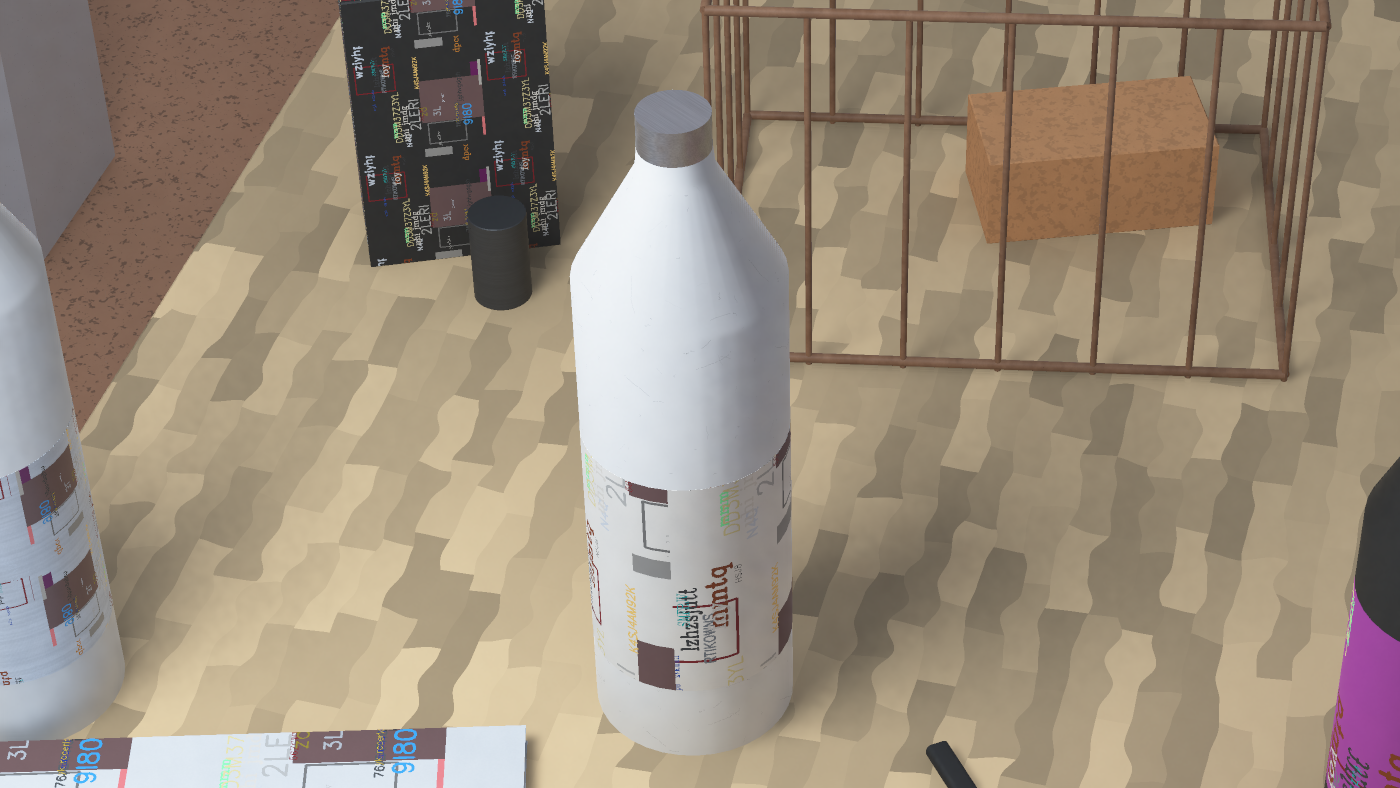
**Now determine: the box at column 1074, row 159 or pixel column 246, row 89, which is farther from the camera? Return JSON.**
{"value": "pixel column 246, row 89"}

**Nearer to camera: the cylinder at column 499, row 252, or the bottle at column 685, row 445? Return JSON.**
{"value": "bottle"}

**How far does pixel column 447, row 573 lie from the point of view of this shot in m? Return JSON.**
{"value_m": 1.47}

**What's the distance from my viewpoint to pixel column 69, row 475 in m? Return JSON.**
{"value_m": 1.33}

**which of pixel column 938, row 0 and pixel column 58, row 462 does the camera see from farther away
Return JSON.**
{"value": "pixel column 938, row 0"}

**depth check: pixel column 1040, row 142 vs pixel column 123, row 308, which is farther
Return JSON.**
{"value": "pixel column 123, row 308"}

